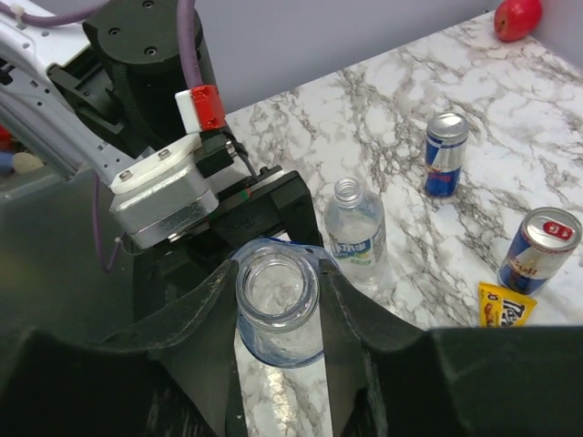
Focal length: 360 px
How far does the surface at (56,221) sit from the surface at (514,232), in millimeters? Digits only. 869
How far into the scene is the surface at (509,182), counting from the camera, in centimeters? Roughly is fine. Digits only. 55
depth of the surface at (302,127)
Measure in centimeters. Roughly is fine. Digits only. 73
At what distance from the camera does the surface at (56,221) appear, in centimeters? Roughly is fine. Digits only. 77
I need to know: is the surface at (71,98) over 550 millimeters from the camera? No
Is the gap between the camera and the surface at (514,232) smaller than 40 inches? Yes
